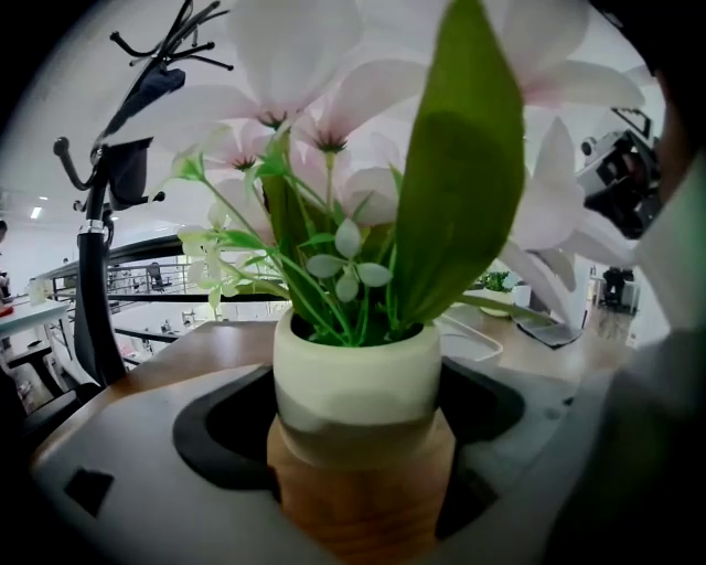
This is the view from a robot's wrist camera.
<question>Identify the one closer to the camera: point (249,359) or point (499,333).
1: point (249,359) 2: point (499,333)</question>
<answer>1</answer>
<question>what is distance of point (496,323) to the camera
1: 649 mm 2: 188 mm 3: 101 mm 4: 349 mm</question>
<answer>4</answer>
